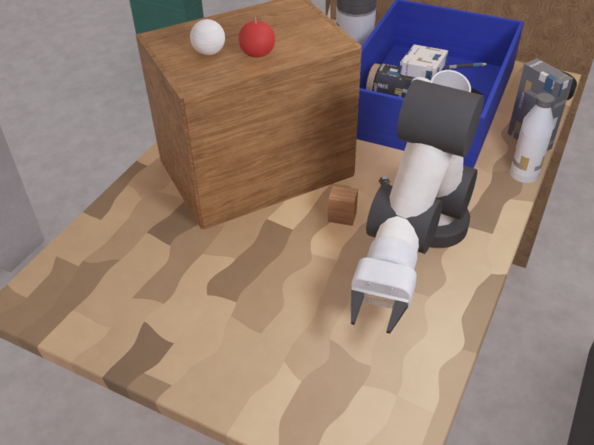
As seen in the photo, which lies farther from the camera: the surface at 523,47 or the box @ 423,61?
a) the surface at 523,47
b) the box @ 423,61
a
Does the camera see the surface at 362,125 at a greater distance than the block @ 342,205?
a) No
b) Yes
b
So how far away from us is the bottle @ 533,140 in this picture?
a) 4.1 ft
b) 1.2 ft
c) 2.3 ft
a
